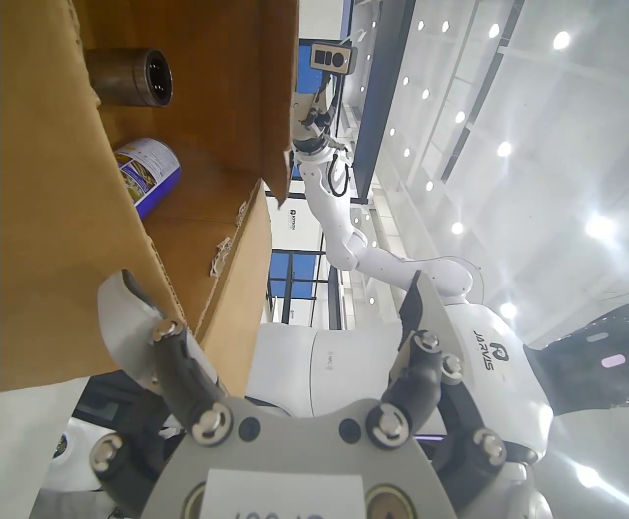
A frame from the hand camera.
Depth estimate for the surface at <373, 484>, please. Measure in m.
about 0.05 meters
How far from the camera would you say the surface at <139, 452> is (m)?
about 0.07 meters
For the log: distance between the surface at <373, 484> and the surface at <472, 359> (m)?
about 0.46 meters
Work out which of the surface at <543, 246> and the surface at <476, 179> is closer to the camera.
the surface at <543, 246>
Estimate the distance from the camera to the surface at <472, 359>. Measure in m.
about 0.39 meters
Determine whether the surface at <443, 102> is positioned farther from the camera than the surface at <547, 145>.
yes
